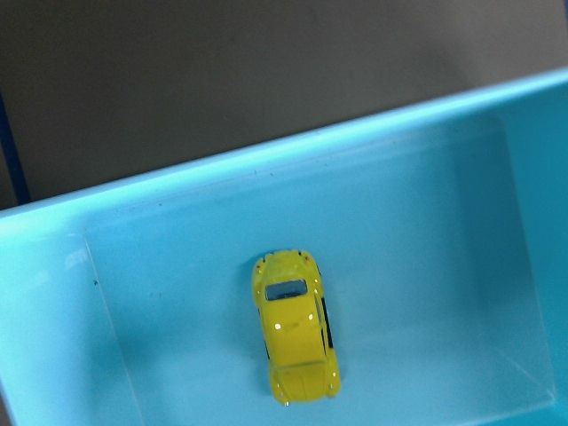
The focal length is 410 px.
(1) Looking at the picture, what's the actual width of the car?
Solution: For the car, the width is 43 mm.
